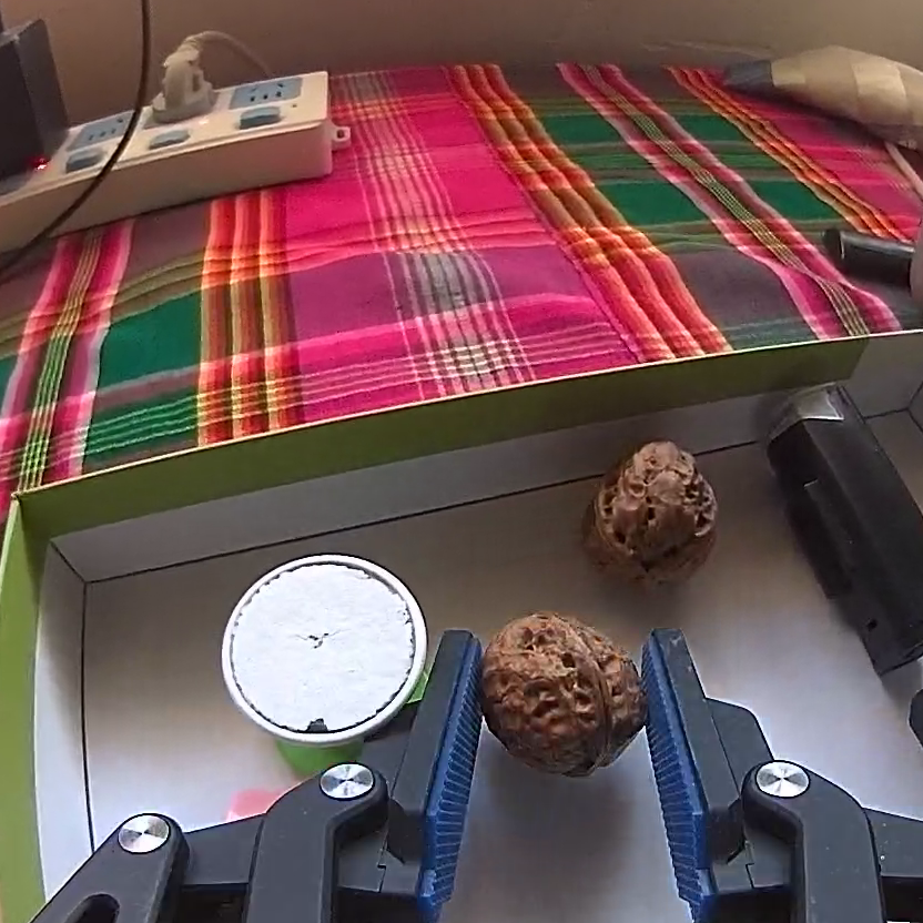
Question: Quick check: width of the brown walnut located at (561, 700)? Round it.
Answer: 3 centimeters

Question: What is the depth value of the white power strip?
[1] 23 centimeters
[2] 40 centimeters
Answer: [1] 23 centimeters

